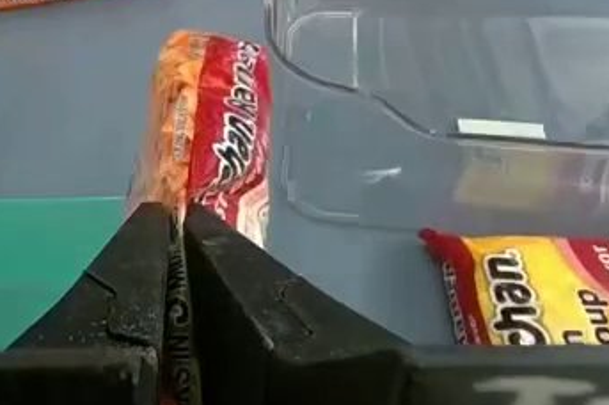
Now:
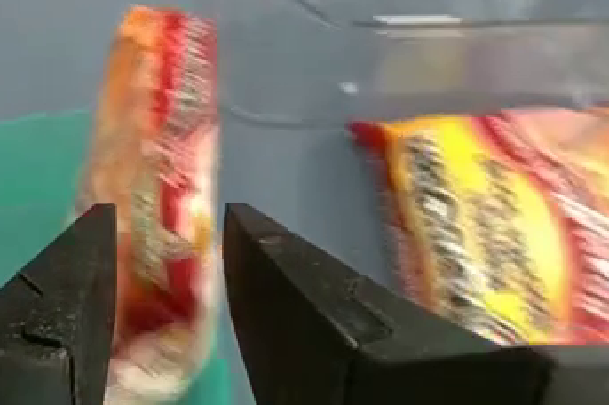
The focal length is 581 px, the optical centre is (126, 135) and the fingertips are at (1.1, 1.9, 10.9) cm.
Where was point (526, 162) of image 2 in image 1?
out of view
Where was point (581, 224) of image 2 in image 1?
out of view
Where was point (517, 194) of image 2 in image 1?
out of view
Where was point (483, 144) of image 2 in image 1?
[576, 273]
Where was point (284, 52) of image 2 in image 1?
[350, 145]
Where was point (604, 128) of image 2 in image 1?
out of view
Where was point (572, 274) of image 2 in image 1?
out of view
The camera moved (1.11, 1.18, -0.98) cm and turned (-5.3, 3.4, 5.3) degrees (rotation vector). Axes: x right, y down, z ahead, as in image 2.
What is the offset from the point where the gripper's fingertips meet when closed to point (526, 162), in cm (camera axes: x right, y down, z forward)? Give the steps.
In image 1: out of view, so can't triangulate
Estimated depth ≈ 22.8 cm
Right of the camera ≈ 15.9 cm
Down from the camera ≈ 1.1 cm
Offset = (right, down, depth) − fingertips = (15.9, 1.1, 22.8) − (1.1, 1.9, 10.9) = (14.8, -0.8, 11.9) cm
Would closing now pinch that exact spot? no
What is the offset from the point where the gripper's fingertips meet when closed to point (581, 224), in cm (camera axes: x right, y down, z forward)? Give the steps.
In image 1: out of view, so can't triangulate
Estimated depth ≈ 21.2 cm
Right of the camera ≈ 16.9 cm
Down from the camera ≈ 3.3 cm
Offset = (right, down, depth) − fingertips = (16.9, 3.3, 21.2) − (1.1, 1.9, 10.9) = (15.8, 1.4, 10.3) cm
Would closing now pinch that exact spot? no
